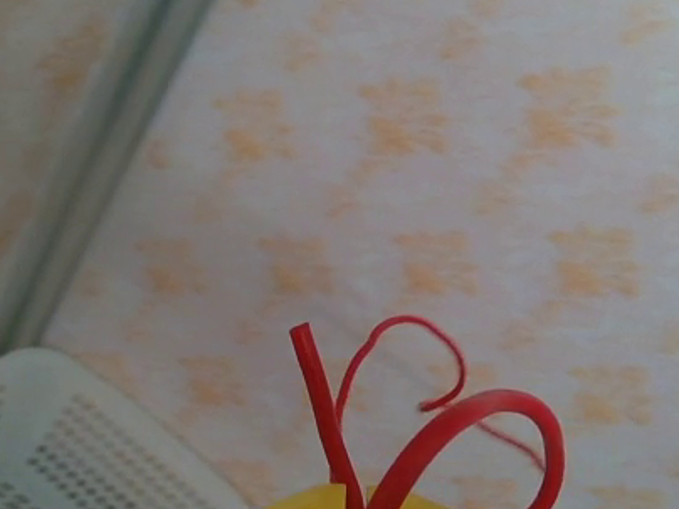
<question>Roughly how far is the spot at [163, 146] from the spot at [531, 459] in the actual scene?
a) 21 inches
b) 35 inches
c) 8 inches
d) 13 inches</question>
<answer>d)</answer>
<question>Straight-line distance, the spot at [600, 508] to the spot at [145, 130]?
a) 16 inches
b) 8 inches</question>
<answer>a)</answer>
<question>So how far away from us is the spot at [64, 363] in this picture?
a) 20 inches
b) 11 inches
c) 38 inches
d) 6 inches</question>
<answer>a)</answer>
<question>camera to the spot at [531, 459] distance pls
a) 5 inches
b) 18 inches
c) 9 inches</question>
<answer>b)</answer>
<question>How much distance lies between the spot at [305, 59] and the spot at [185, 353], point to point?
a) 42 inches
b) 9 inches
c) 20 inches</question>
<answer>b)</answer>
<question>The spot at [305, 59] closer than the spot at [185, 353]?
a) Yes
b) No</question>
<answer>a)</answer>
